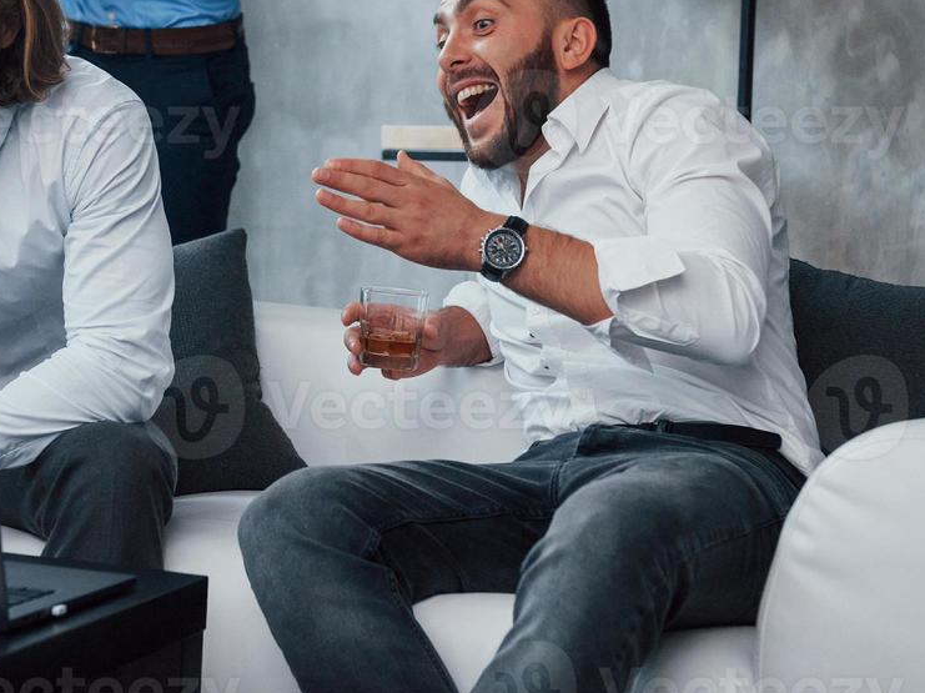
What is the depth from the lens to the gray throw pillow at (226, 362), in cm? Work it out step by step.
Edges: (179, 244), (244, 491)
Real span parallel to the image plane: about 33.6 cm
Apparent span = sqrt((244 - 179)^2 + (491 - 244)^2) = 255 px
Focal length: about 1780 px
Distance from the camera = focal length * real span / apparent span = 1780 * 33.6 / 255 = 234.5 cm
